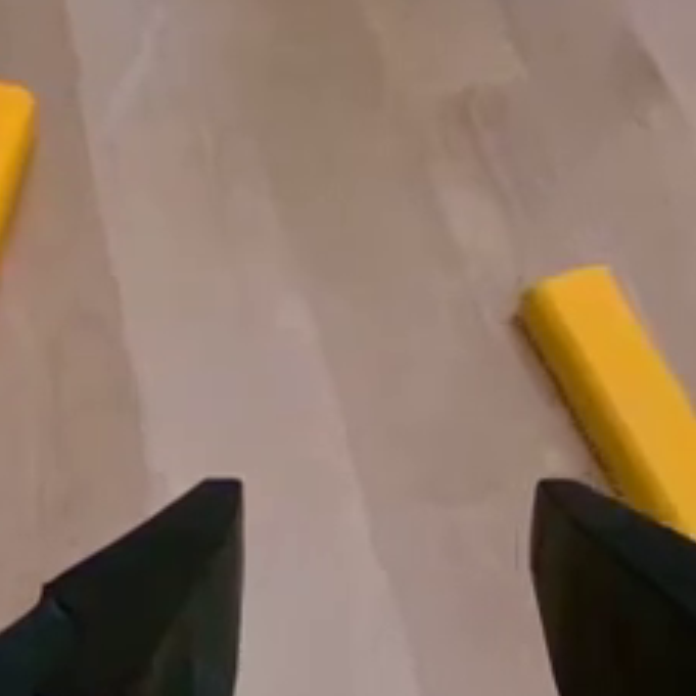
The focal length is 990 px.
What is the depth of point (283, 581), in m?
0.215
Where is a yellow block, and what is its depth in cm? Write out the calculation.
Position in the image: (660, 458)
Endpoints: (592, 440), (680, 384)
Apparent size = √((680 − 592)² + (440 − 384)²) = 104 px
Actual size ≈ 2.6 cm
Distance = focal length × actual size / apparent size = 990 × 2.6 / 104 = 24.8 cm
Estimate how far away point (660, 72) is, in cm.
32.6
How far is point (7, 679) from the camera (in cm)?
6.1
